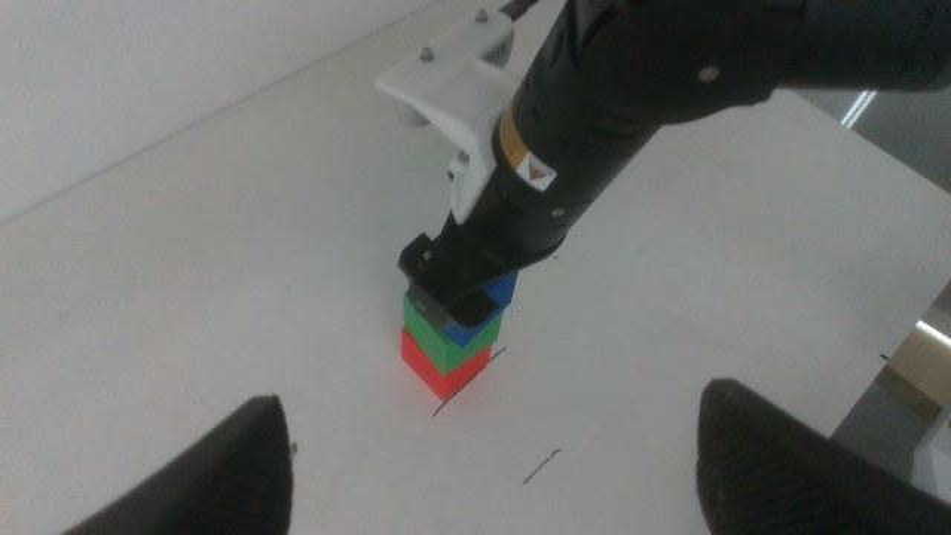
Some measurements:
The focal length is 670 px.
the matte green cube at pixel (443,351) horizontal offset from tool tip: Left 1.0 in
